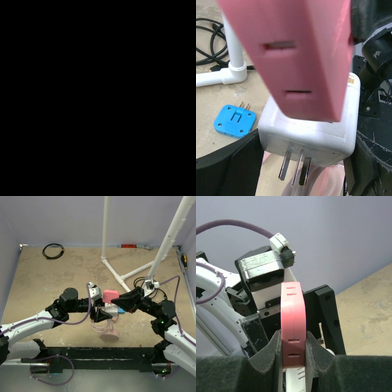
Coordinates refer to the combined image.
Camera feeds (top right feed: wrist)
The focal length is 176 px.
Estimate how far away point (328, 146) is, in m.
0.094
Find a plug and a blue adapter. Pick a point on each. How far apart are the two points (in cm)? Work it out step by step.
Plug: pixel (311, 138), depth ~ 9.3 cm
Blue adapter: pixel (234, 120), depth ~ 32.2 cm
Gap across the image ~ 14.8 cm
Depth gap = 32.2 - 9.3 = 22.9 cm
Total distance = sqrt(gap across the image**2 + depth gap**2) = sqrt(14.8**2 + 22.9**2) = 27.3 cm
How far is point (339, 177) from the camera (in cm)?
32.1
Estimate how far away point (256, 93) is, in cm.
38.3
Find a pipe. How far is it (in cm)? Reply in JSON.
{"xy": [234, 45], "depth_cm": 29.9}
